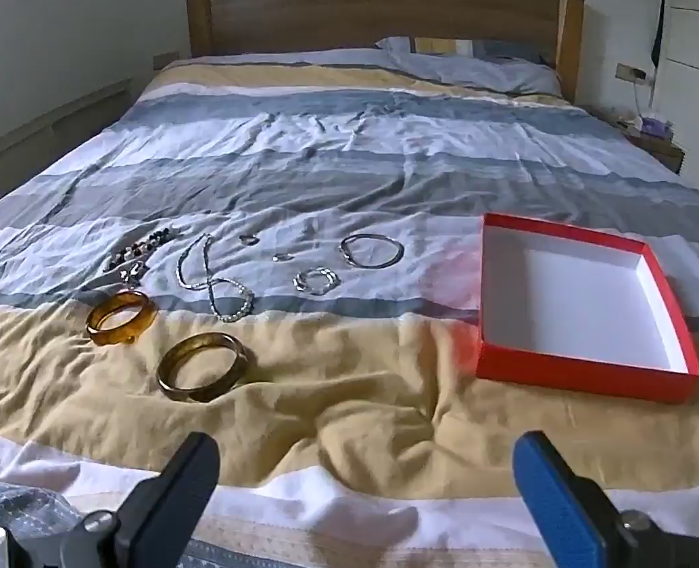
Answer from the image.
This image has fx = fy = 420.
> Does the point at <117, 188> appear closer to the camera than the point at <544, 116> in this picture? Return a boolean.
true
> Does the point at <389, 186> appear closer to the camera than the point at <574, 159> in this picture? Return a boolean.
true
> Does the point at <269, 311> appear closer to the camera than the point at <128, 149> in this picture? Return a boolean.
true
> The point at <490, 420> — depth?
0.275 m, roughly.
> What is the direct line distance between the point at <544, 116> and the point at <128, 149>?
Looks like 1.144 m.
